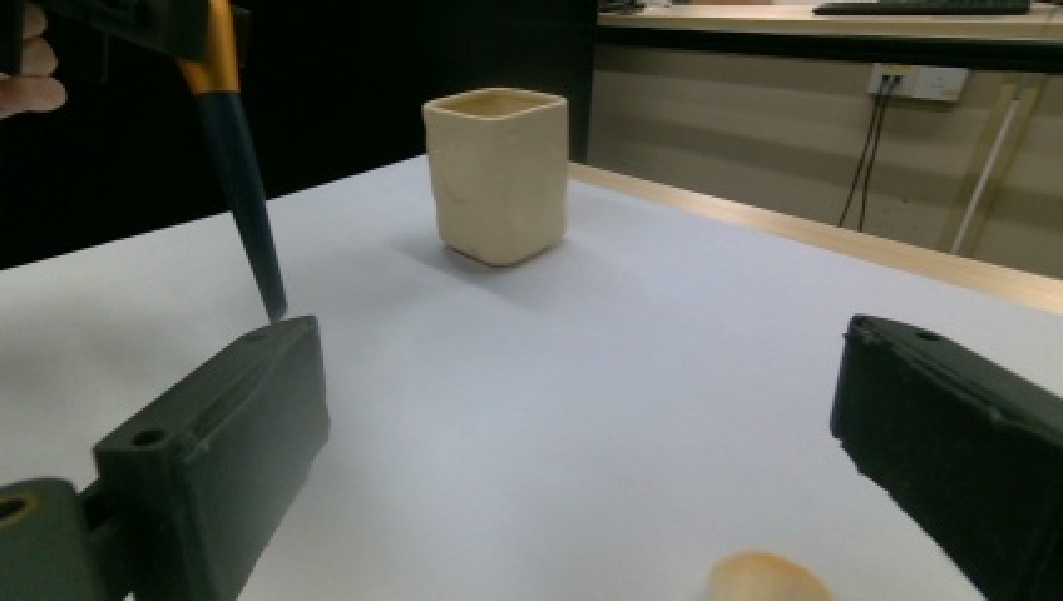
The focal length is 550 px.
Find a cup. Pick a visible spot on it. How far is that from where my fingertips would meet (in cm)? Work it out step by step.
Where the fingertips would meet: pixel (573, 331), depth: about 11.2 cm
Cup: pixel (497, 128), depth: about 34.0 cm
Ahead = object depth - fingertip depth = 34.0 - 11.2 = 22.8 cm
Right of the fingertips: about -2.9 cm
Down from the fingertips: about -11.3 cm
Total distance = sqrt(ahead^2 + right^2 + down^2) = sqrt(22.8^2 + (-2.9)^2 + (-11.3)^2) = 25.6 cm
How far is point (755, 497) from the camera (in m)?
0.220
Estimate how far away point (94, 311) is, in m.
0.366
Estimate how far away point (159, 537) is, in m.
0.057
